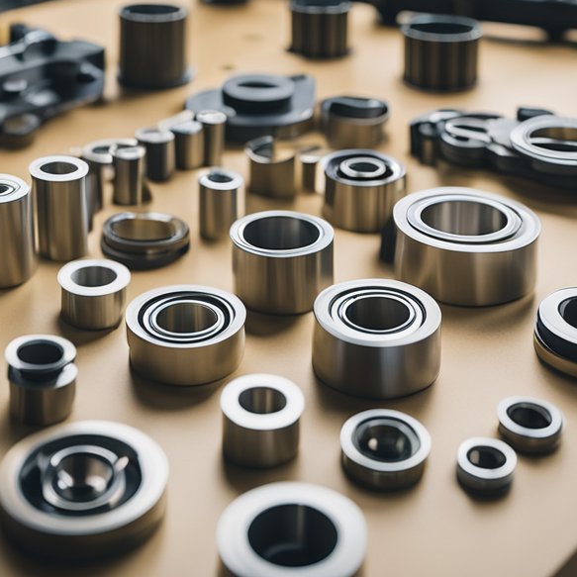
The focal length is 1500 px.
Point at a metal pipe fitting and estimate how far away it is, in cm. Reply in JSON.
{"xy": [465, 245], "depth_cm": 65.5}
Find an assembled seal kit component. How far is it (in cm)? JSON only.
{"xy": [83, 491], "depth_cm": 53.9}
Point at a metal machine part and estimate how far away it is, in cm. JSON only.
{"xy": [532, 148], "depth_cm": 76.9}
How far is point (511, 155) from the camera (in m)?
0.774
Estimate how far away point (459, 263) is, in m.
0.655
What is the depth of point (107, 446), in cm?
55.2
